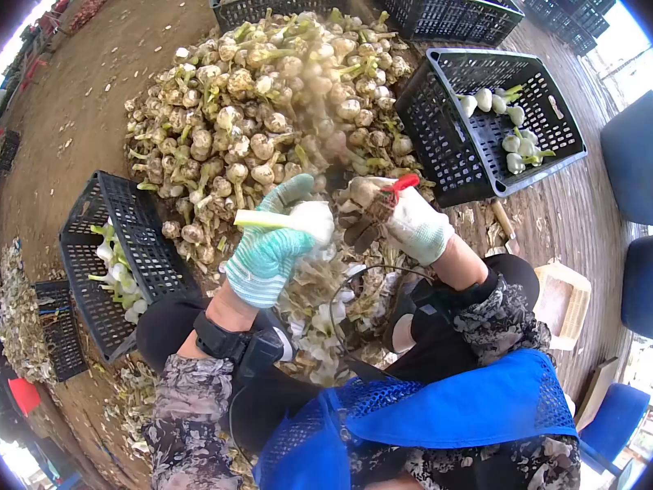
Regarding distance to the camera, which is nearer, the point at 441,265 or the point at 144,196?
the point at 441,265

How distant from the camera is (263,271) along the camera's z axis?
0.221 metres

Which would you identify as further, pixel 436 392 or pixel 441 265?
pixel 441 265

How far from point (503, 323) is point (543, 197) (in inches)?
24.97

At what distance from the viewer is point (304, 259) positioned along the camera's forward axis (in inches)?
24.44

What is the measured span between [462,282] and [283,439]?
0.268 meters

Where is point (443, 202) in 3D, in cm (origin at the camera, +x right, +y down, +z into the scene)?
(26.7, -9.9, 52.6)

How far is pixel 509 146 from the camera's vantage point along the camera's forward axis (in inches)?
19.83

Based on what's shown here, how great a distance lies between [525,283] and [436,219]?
232 millimetres

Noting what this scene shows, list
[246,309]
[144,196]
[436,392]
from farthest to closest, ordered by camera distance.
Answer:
[144,196], [246,309], [436,392]

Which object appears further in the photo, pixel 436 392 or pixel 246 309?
pixel 246 309

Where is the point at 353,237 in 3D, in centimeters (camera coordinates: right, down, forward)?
(3.0, -0.9, 28.0)

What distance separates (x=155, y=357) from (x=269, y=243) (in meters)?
0.212

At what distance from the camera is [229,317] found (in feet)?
0.769

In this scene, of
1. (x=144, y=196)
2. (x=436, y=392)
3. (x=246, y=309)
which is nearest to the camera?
(x=436, y=392)

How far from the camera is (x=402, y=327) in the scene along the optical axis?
56.0 centimetres

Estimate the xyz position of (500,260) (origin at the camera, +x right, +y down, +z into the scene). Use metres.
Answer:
(0.276, 0.023, 0.330)

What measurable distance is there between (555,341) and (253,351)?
0.918 meters

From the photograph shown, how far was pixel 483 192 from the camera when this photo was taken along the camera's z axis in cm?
37.1

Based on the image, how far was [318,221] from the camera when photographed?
0.846 ft

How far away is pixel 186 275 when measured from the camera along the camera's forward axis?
62.7 cm

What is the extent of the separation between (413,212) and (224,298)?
8.08 inches

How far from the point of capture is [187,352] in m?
0.224
